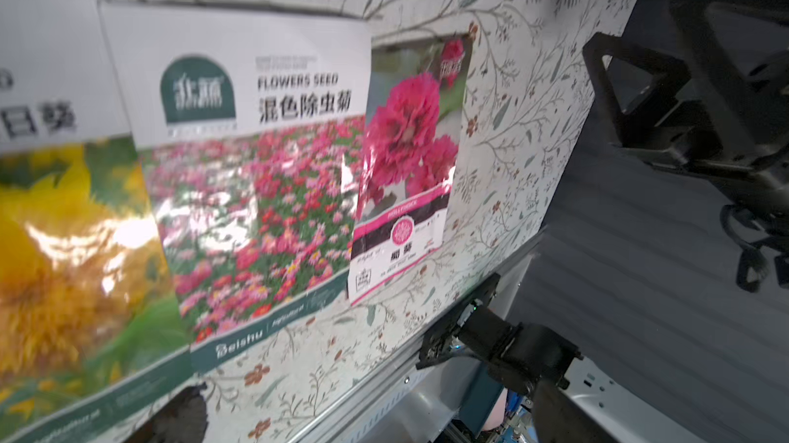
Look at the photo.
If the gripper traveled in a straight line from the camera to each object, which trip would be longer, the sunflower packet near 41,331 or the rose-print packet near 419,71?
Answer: the rose-print packet
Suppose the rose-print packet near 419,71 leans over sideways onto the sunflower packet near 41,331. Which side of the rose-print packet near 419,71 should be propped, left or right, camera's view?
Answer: left
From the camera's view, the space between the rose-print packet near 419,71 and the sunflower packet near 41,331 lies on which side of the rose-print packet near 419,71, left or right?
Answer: left
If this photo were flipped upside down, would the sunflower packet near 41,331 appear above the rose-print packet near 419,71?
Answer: yes
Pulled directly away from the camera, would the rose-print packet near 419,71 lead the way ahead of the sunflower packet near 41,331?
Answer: yes
